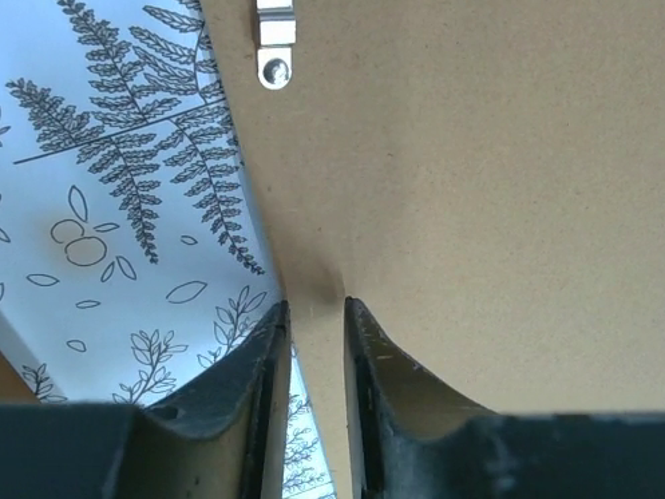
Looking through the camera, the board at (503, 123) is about 5.8 inches away.
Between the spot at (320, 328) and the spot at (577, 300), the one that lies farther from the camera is the spot at (577, 300).
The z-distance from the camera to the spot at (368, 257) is 6.0 inches.
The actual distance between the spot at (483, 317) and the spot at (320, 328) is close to 2.4 inches.
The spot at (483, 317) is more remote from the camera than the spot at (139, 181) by 2.6 inches.
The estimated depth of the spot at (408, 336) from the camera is 6.9 inches.
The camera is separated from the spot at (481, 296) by 7.0 inches.
